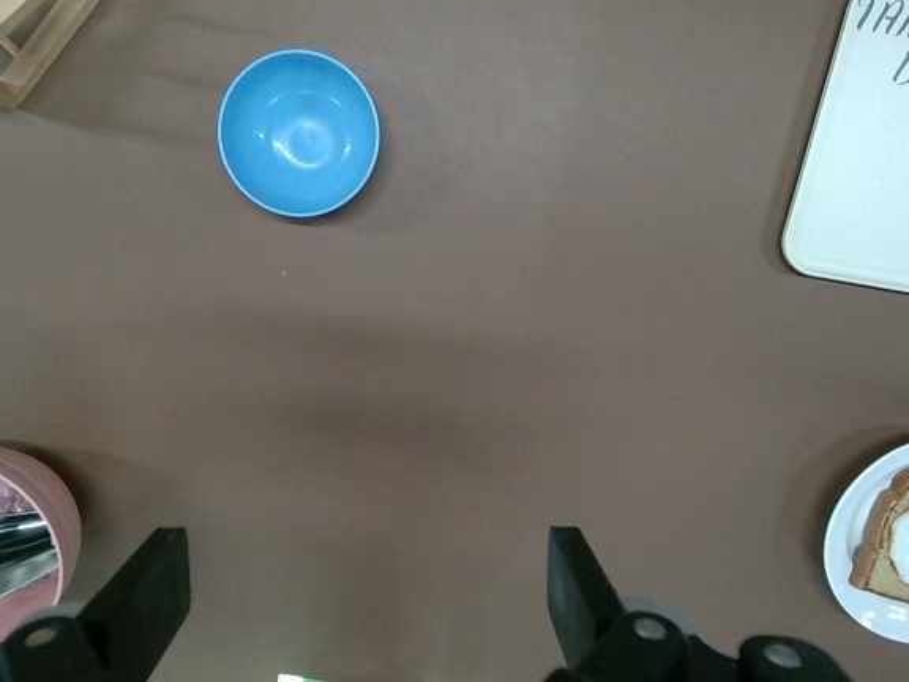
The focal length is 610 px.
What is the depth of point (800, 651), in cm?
9.4
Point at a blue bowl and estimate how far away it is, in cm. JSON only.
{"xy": [297, 120], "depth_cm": 53.6}
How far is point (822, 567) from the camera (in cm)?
62.5
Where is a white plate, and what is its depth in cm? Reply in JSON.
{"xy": [882, 614], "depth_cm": 61.0}
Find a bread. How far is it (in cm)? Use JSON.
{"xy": [882, 556], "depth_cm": 58.7}
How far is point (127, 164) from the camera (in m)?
0.56
